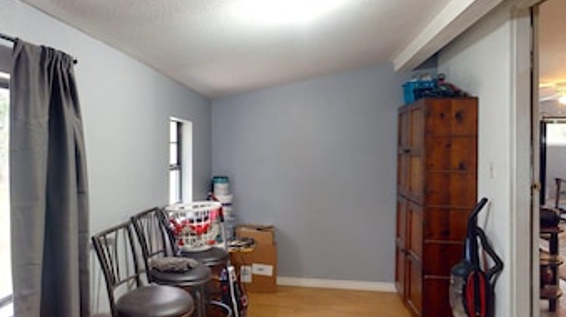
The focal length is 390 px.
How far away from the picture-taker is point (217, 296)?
339cm

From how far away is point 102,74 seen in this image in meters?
2.05

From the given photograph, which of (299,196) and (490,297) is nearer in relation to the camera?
(490,297)

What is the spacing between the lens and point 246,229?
13.6 ft

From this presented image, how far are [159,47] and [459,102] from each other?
7.52 feet

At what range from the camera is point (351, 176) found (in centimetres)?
432

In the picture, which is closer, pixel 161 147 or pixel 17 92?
pixel 17 92

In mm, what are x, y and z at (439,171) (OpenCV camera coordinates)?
(1178, 92, 3238)

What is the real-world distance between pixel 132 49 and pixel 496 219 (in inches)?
104

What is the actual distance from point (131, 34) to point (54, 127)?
29.9 inches

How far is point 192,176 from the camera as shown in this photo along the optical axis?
382 centimetres

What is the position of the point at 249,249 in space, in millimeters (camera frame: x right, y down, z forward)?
(-353, 876, 3778)

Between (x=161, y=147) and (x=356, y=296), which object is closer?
(x=161, y=147)

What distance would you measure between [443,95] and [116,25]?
2.53 m

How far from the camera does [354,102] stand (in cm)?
430

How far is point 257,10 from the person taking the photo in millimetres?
2041

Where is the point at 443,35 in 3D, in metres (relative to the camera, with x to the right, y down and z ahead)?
(1.08, -0.86, 2.87)

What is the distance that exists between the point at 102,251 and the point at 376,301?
2884 millimetres

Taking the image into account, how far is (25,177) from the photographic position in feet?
4.40

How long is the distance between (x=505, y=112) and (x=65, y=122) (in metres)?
2.63

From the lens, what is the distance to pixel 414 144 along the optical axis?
3.49m

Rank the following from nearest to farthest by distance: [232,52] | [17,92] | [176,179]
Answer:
1. [17,92]
2. [232,52]
3. [176,179]

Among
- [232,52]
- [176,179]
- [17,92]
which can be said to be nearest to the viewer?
[17,92]
